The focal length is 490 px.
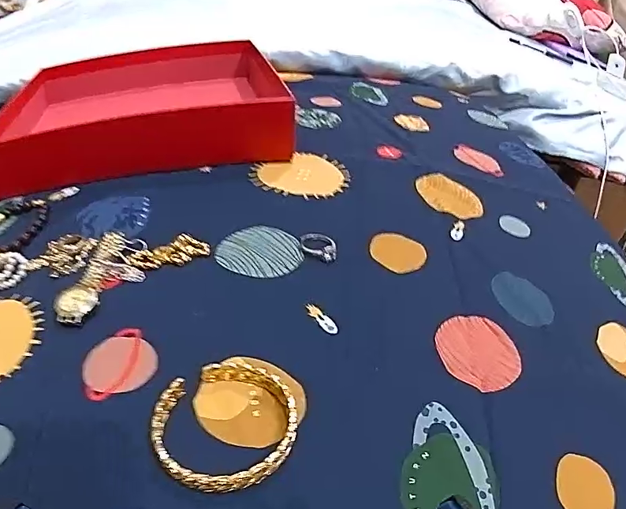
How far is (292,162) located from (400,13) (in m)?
0.731

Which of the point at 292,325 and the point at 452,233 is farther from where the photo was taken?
the point at 452,233

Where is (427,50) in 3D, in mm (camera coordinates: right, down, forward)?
(163, -286, 625)

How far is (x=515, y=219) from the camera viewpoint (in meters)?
0.343

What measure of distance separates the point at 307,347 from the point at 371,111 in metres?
0.328

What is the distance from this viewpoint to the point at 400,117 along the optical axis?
18.91 inches

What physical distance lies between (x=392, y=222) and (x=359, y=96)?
0.253m

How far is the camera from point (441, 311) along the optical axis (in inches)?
9.97

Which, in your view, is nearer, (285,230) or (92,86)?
(285,230)

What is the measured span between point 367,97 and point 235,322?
370 millimetres

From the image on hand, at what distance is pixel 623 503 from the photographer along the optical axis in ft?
0.551

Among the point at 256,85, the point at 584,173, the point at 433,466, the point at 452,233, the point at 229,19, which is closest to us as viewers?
the point at 433,466

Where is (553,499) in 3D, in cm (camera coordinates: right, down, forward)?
(10.6, 9.4, 16.9)

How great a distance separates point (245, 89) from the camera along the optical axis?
513 millimetres

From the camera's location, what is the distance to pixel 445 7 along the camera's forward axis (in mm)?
1088

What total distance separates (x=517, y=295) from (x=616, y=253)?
13.5 centimetres

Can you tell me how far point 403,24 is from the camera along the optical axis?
2.616ft

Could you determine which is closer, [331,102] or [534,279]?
[534,279]

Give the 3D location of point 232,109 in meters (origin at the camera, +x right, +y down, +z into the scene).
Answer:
(-0.053, -0.105, 0.335)

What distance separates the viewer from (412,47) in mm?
632

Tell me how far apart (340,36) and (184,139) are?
39.0cm

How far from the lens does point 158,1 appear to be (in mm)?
920

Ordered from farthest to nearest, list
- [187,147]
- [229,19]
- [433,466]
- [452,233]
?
[229,19]
[187,147]
[452,233]
[433,466]
